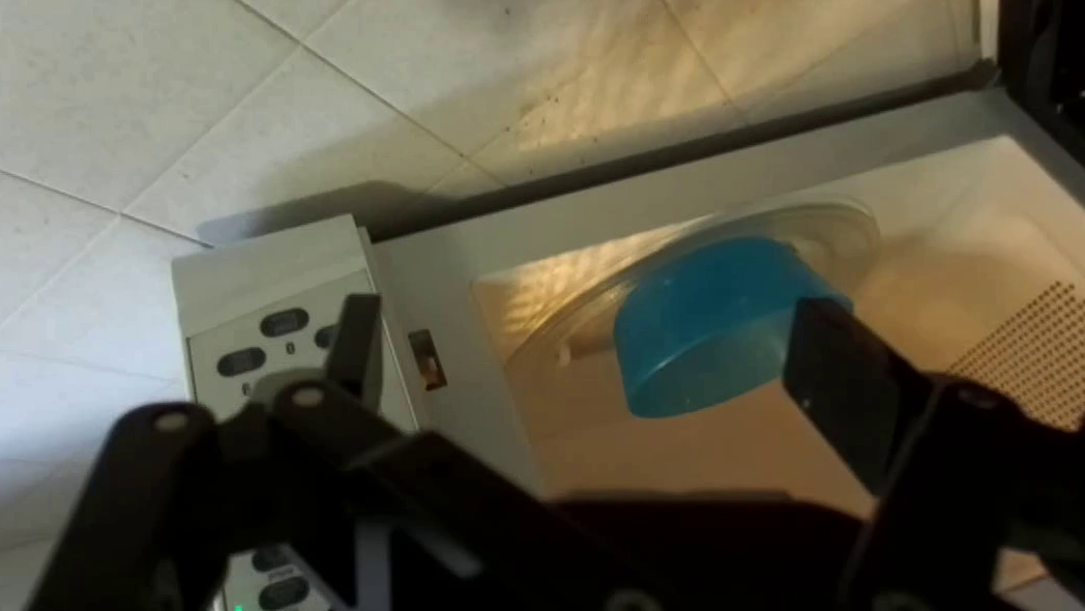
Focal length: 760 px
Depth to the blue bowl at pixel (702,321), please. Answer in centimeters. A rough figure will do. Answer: ~34cm
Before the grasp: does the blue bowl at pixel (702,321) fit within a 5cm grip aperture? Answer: no
